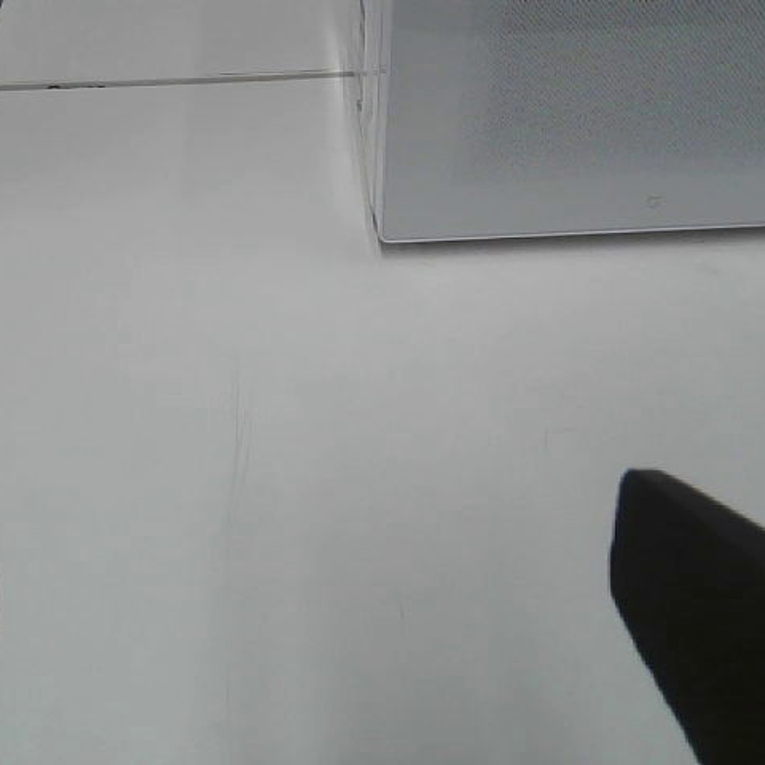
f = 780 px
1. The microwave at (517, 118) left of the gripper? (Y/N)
N
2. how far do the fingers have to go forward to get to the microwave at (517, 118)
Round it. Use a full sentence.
Along where the gripper points, the separation between its tips and the microwave at (517, 118) is 37 cm.
